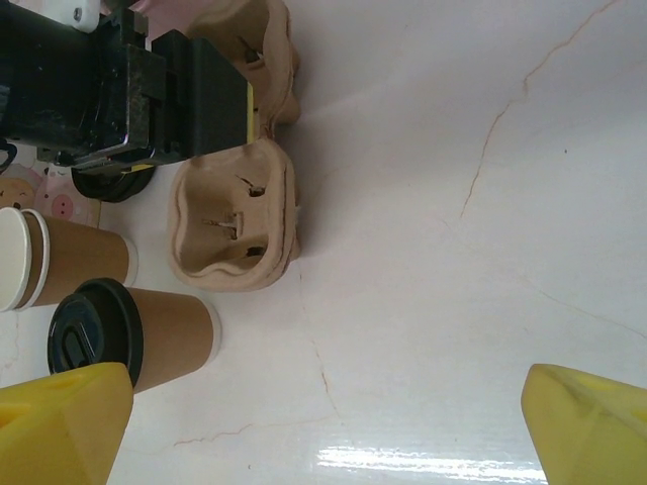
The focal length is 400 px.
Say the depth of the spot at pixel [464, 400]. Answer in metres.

About 0.229 metres

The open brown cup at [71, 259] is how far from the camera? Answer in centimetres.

About 33.6 centimetres

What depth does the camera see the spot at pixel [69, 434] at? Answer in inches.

About 2.9 inches

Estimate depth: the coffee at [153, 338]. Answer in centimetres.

About 26.7 centimetres

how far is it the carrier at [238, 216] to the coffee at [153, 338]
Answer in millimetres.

About 107 millimetres

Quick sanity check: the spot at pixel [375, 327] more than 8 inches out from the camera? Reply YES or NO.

YES

